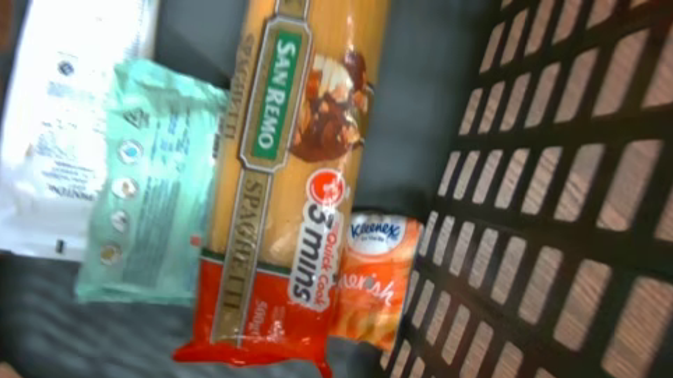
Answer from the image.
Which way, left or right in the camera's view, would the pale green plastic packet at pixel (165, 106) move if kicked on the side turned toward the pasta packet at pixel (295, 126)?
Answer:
left
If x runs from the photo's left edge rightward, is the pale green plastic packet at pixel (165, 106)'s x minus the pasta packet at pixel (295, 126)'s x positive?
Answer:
no
